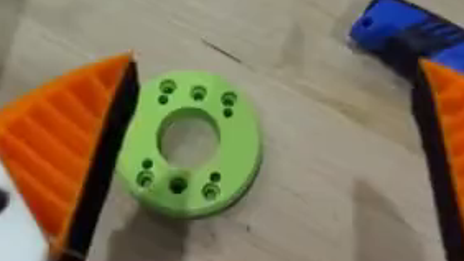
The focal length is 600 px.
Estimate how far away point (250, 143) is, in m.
0.357
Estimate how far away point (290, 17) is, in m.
0.418
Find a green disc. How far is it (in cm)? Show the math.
Pixel: (183, 192)
Edge pixels: (169, 213), (219, 77)
Size in pixels = √((219 − 169)² + (213 − 77)²) = 145 px
Actual size ≈ 8.6 cm
Distance from the camera = focal length × actual size / size in pixels = 600 × 8.6 / 145 = 35.6 cm
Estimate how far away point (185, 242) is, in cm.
34.9
